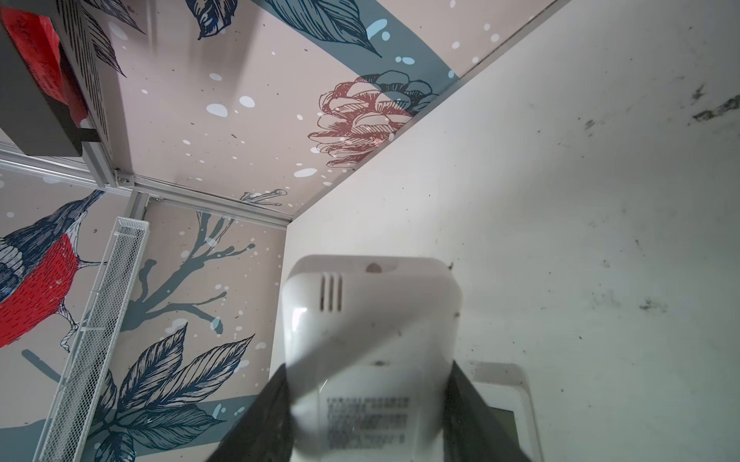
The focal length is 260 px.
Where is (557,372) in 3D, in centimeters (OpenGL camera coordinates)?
(13.4, -9.7, -18.4)

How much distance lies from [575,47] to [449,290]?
0.859ft

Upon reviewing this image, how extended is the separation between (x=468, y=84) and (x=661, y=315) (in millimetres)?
263

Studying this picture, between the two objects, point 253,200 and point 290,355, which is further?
point 253,200

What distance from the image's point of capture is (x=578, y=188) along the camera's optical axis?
196 millimetres

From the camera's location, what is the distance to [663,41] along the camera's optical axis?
173 millimetres

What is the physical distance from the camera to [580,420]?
170 millimetres

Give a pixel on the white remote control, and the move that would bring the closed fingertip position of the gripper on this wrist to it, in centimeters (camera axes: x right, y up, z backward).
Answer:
(368, 312), offset (0.1, 2.9, 2.4)

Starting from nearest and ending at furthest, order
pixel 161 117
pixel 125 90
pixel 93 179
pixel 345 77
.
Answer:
pixel 345 77, pixel 125 90, pixel 161 117, pixel 93 179

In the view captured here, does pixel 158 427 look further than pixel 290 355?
Yes

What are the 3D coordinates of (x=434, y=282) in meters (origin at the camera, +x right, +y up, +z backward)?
(0.018, -0.014, -0.072)

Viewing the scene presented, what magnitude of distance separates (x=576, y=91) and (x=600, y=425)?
0.226 meters

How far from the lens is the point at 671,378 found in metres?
0.143

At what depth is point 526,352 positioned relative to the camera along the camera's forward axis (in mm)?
203

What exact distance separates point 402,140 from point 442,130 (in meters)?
0.077

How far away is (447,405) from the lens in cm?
8.5

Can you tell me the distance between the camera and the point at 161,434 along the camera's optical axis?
573 mm

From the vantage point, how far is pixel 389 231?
0.374 metres
